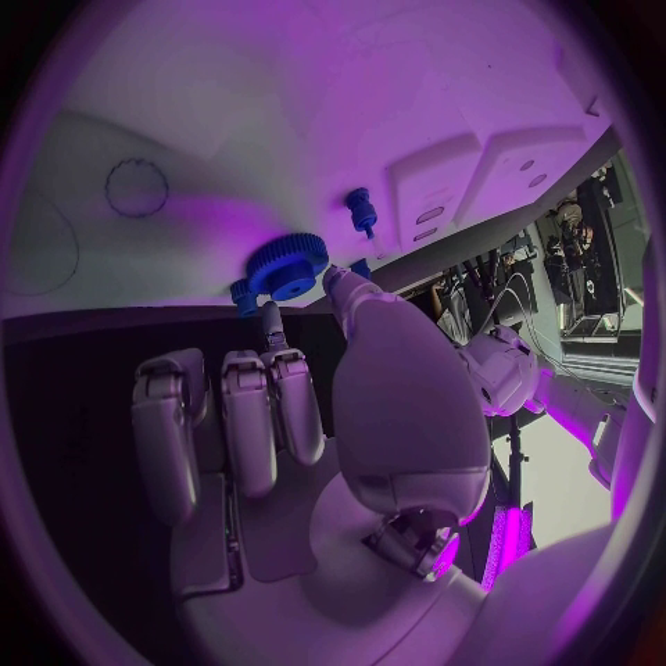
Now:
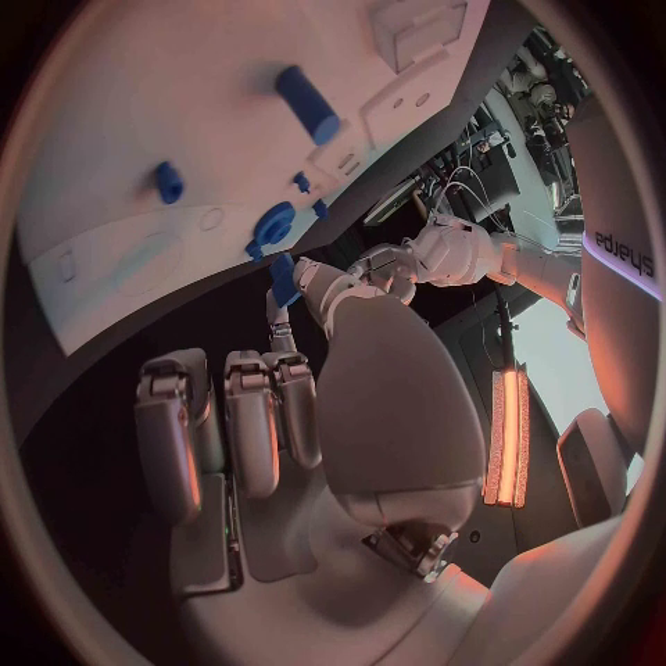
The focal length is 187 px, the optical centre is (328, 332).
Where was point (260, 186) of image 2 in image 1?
[277, 164]
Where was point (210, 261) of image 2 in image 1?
[158, 285]
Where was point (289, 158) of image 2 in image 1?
[362, 133]
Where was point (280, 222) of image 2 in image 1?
[299, 269]
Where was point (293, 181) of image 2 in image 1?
[345, 201]
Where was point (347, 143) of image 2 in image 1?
[451, 183]
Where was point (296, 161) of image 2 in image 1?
[369, 155]
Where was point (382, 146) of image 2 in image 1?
[465, 220]
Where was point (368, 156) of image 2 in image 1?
[447, 225]
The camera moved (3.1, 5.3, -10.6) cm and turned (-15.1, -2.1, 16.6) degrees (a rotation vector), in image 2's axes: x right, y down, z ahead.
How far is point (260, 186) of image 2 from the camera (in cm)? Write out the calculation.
In image 1: (277, 164)
Lens distortion: too large to triangulate
Estimated depth ≈ 15.2 cm
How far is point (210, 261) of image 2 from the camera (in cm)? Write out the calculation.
In image 1: (158, 285)
Lens distortion: too large to triangulate
Estimated depth ≈ 19.3 cm
